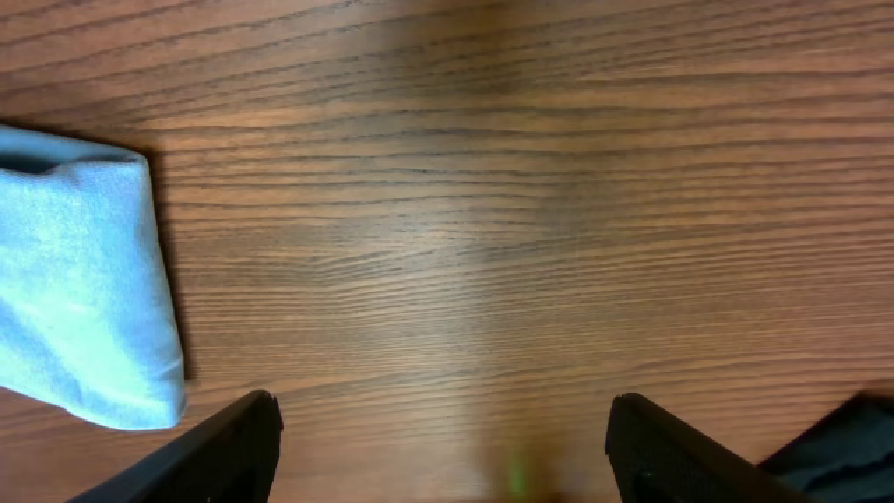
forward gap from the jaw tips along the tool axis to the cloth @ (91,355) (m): 0.101
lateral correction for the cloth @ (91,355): left
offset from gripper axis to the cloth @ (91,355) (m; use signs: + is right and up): [-0.169, -0.064]
